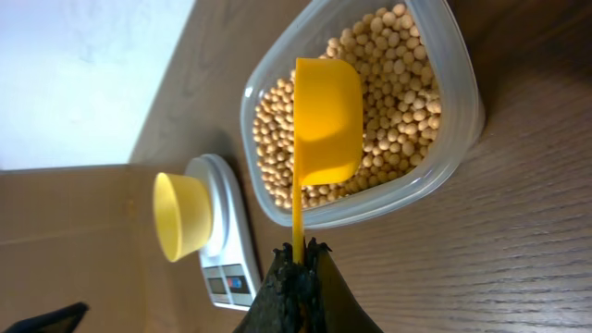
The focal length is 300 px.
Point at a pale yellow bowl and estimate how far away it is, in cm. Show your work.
Position in the image: (181, 203)
Endpoints: (179, 176), (187, 254)
Apparent size = sqrt((187 - 179)**2 + (254 - 176)**2) = 78 px
Actual size ~ 9.9 cm
Distance from the camera = focal length * actual size / apparent size = 300 * 9.9 / 78 = 38.1 cm
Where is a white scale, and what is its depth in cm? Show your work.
Position in the image: (228, 264)
Endpoints: (203, 154), (239, 309)
Apparent size = sqrt((239 - 203)**2 + (309 - 154)**2) = 159 px
Actual size ~ 21.4 cm
Distance from the camera = focal length * actual size / apparent size = 300 * 21.4 / 159 = 40.4 cm
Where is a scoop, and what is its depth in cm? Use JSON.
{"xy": [321, 118], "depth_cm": 12.7}
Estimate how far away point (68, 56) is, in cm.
55.0
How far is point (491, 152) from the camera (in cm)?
16.5
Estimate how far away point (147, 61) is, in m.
0.611
